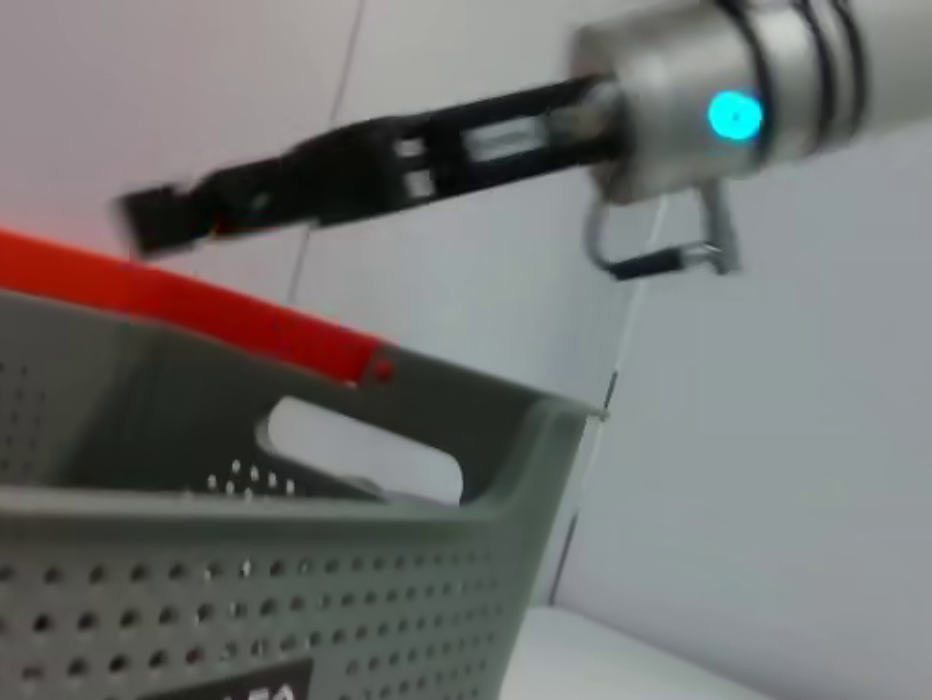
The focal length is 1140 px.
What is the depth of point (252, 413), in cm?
51.7
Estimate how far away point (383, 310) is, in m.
0.681
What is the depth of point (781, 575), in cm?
90.1
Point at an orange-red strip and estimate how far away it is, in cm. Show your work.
Pixel: (186, 303)
Opposite edges: (177, 327), (190, 278)
Size in the image = √((190 − 177)² + (327 − 278)²) = 51 px
Physical size ≈ 2.3 cm
Depth = focal length × physical size / size in the image = 1140 × 2.3 / 51 = 51.4 cm
